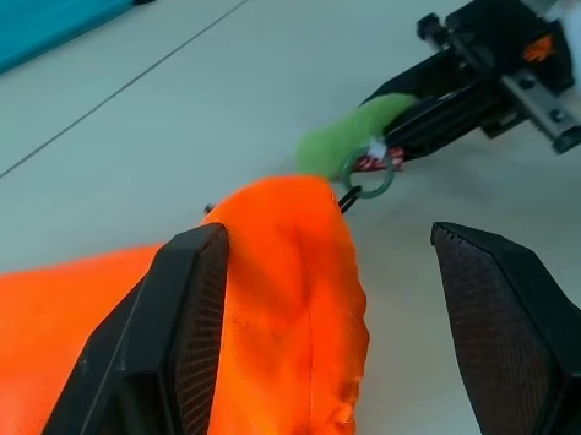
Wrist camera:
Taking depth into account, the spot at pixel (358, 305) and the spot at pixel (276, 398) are 1.1 inches apart.
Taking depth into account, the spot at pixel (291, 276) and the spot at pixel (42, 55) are 13.4 inches apart.
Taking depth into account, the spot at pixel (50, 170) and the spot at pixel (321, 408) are 9.0 inches apart.
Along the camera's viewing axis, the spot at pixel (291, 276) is 4.3 inches out.
